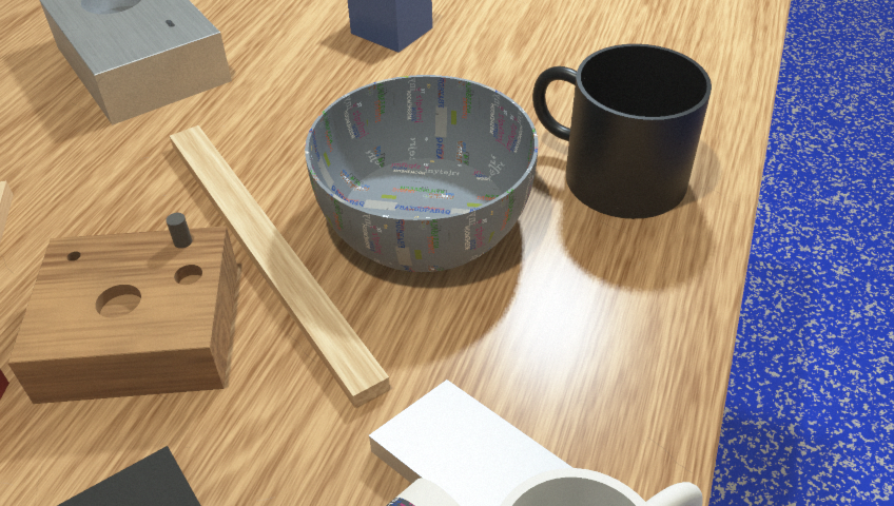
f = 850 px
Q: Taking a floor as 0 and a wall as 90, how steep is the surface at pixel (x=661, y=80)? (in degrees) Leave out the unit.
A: 90
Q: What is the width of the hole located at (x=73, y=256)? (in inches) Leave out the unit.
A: 0.3
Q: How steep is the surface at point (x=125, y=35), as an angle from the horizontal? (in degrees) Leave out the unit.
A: 0
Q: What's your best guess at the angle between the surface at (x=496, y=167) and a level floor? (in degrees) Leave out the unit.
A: 60
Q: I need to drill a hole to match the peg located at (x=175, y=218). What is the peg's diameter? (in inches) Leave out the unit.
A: 0.5
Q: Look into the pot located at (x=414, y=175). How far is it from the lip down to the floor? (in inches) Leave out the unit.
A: 2.5
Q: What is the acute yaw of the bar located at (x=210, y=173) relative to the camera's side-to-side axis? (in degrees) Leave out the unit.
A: 57
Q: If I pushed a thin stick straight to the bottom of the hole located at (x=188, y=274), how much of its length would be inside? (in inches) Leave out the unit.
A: 0.4
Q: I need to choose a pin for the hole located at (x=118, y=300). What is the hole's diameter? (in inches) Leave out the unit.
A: 1.1
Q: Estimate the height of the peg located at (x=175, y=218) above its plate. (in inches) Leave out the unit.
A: 0.8
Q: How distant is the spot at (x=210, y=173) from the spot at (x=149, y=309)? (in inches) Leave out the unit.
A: 6.3
